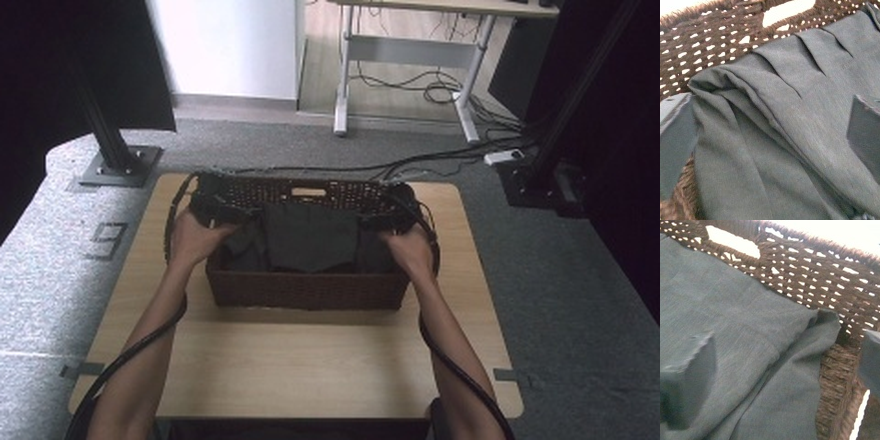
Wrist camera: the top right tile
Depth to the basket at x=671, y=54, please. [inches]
7.2
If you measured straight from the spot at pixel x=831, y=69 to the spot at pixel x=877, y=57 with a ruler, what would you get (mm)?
61
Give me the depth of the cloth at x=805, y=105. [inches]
8.3
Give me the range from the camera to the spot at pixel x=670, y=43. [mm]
175
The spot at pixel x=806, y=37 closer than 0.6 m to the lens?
Yep.
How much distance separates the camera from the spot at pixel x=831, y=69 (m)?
0.248
